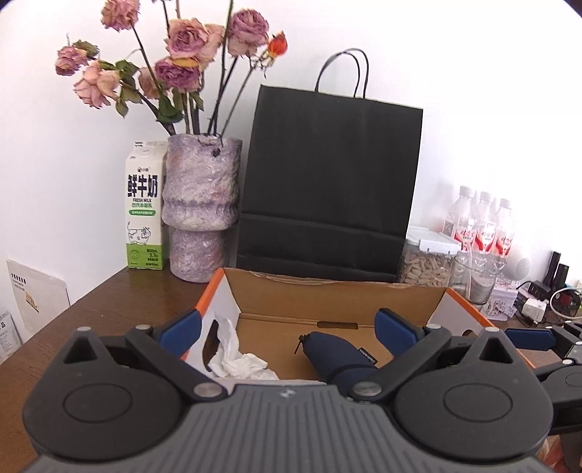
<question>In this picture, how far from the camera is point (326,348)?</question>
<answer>0.246 m</answer>
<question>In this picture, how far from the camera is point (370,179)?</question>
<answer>0.377 m</answer>
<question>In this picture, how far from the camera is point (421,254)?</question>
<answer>0.402 m</answer>
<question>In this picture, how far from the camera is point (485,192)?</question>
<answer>0.443 m</answer>
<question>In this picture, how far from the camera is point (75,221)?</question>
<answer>0.545 m</answer>
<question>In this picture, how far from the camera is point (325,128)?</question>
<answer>0.369 m</answer>
